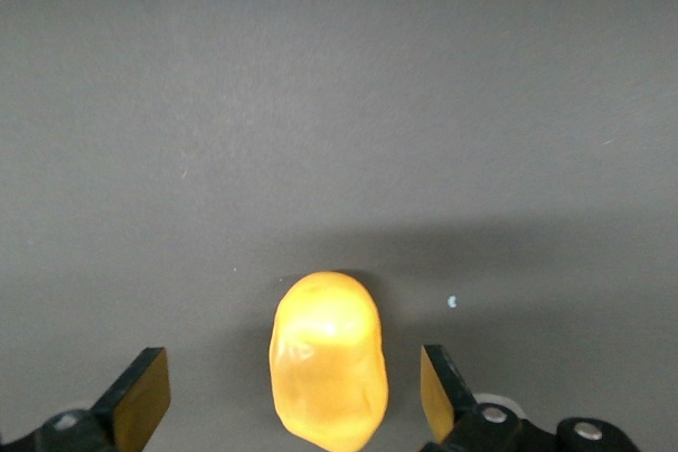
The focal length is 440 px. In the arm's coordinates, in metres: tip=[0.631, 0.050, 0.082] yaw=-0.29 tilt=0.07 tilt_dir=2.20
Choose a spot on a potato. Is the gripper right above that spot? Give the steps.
Potato: at (329, 363)
Where the gripper would land: (306, 340)
Error right in the picture ≈ 0.010 m
Error up in the picture ≈ -0.010 m
Picture right, in the arm's axes = (cos(yaw), sin(yaw)) = (cos(-0.29), sin(-0.29)) = (0.958, -0.286)
Picture up, in the arm's axes = (-sin(yaw), cos(yaw)) = (0.286, 0.958)
Move = error right × picture right + error up × picture up = 0.010 × (0.958, -0.286) + (-0.010) × (0.286, 0.958) = (0.007, -0.012) m
Goal = tip + move = (0.631, 0.050) + (0.007, -0.012) = (0.638, 0.038) m
Distance to move = √(0.007² + (-0.012)²) = 0.014 m
Lined up (within 0.02 m)? 0.014 < 0.02, so yes
